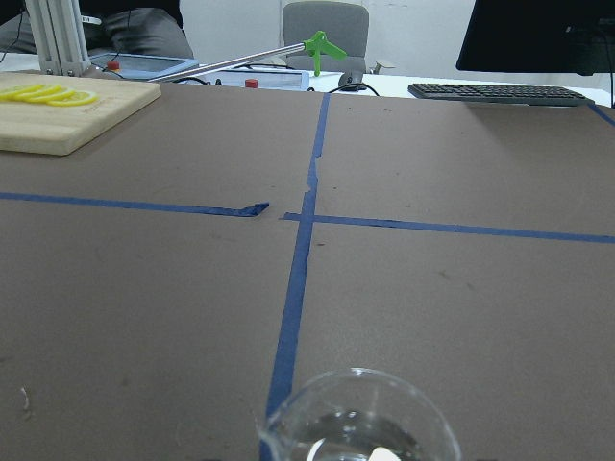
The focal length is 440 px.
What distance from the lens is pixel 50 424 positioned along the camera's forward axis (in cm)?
18.5

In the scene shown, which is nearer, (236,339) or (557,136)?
(236,339)

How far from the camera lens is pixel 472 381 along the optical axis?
21.7 centimetres

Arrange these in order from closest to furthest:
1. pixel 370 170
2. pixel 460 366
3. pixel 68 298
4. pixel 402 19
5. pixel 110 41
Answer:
pixel 460 366
pixel 68 298
pixel 370 170
pixel 110 41
pixel 402 19

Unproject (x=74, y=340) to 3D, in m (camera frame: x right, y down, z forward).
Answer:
(-0.119, 0.057, 0.226)

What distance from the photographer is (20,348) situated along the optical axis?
0.220 metres

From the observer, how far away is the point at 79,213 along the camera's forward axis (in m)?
0.336

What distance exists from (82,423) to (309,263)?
157mm

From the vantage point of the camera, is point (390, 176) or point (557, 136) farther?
point (557, 136)

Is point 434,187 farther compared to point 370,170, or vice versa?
point 370,170

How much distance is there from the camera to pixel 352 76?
1.153 m

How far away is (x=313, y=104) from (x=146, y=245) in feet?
1.316

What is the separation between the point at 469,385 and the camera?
0.706 feet

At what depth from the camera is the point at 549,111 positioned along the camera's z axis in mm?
665

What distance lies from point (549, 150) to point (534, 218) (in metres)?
0.194

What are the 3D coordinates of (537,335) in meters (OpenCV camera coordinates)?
(0.128, 0.060, 0.248)

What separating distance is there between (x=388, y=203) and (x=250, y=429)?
238 mm

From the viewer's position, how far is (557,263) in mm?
311

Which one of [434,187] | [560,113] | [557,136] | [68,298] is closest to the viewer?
[68,298]

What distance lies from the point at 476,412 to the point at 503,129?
468mm

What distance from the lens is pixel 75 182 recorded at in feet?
1.248

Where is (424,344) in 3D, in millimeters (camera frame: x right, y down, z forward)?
(62, 62, 237)

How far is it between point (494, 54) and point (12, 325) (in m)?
0.746
